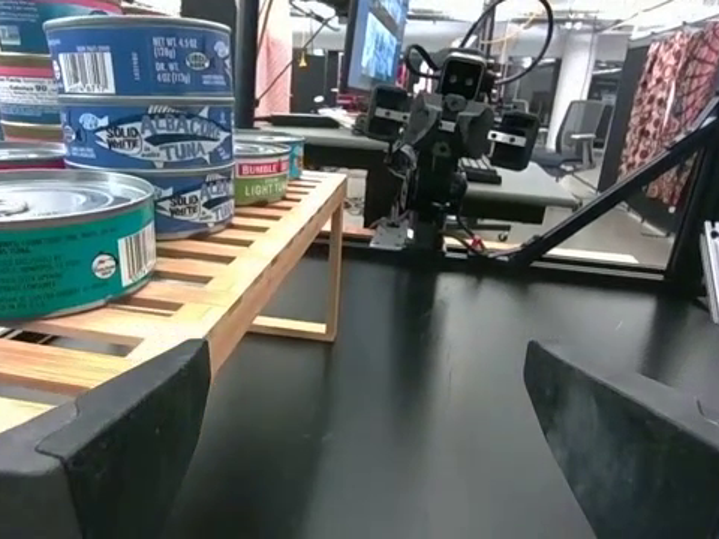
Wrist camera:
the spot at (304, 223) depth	27.9cm
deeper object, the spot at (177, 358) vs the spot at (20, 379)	the spot at (20, 379)
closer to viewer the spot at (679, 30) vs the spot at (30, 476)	the spot at (30, 476)
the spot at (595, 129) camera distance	522.8cm
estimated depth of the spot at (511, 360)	48.9cm
